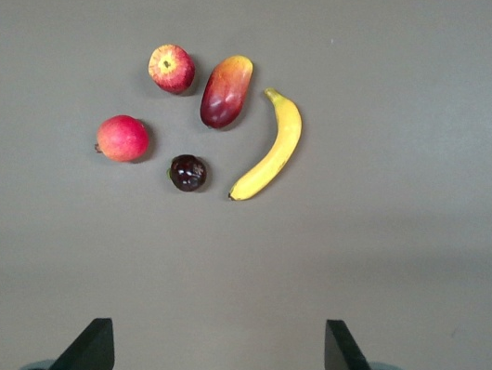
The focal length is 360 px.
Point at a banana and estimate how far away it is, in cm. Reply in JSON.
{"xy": [268, 167], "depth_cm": 57.0}
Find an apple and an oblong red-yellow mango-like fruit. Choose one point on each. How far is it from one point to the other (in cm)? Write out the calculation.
Apple: pixel (171, 67), depth ≈ 54.8 cm
Oblong red-yellow mango-like fruit: pixel (226, 86), depth ≈ 54.9 cm
Gap across the image ≈ 9.0 cm
Depth gap = 54.9 - 54.8 = 0.1 cm
Distance = sqrt(gap across the image^2 + depth gap^2) = sqrt(9.0^2 + 0.1^2) = 9.0 cm
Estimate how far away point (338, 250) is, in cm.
61.1
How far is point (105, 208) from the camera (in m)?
0.641
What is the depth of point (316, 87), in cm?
59.3
